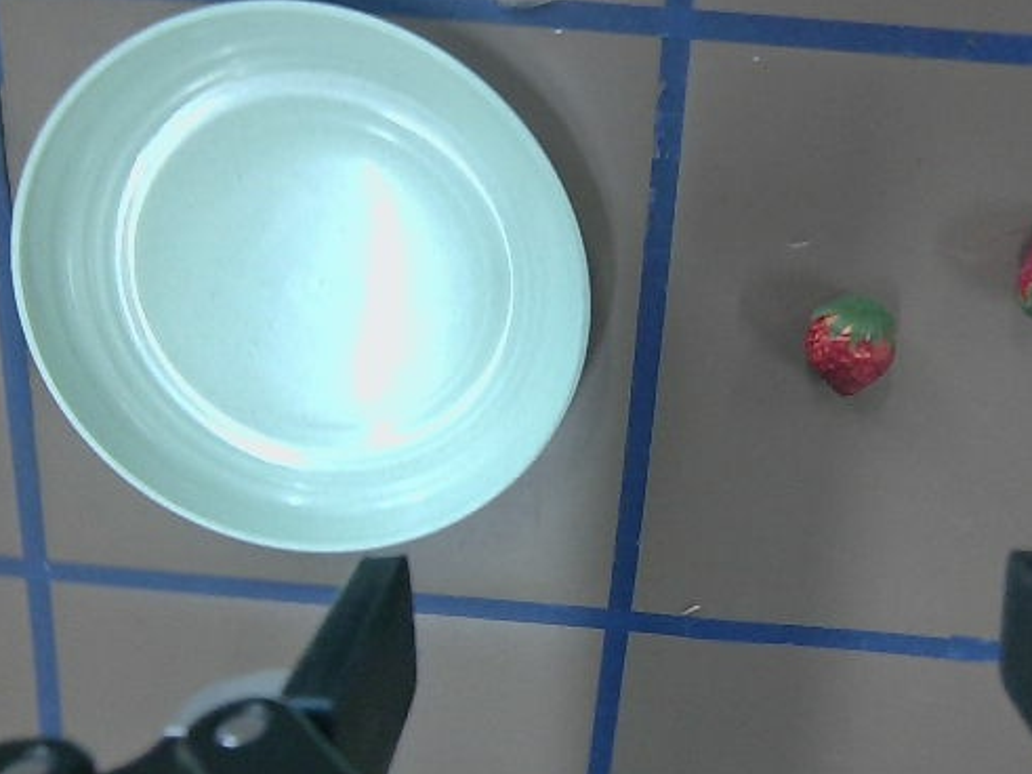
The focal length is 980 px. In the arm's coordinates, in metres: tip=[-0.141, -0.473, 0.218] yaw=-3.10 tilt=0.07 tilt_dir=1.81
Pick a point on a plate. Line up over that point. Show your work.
Plate: at (297, 253)
Going straight down, the gripper lands at: (670, 289)
Gap right in the image: about -0.134 m
Gap up in the image: about 0.018 m
Image right, in the arm's axes = (cos(yaw), sin(yaw)) = (cos(-3.10), sin(-3.10)) = (-0.999, -0.042)
Image up, in the arm's axes = (-sin(yaw), cos(yaw)) = (0.042, -0.999)
Move = gap right * image right + gap up * image up = -0.134 * (-0.999, -0.042) + 0.018 * (0.042, -0.999) = (0.135, -0.012) m
New position = tip + move = (-0.141, -0.473) + (0.135, -0.012) = (-0.006, -0.485) m
Length of the move = sqrt(0.135^2 + (-0.012)^2) = 0.136 m
Lined up already (within 0.02 m)? 0.136 >= 0.02, so no
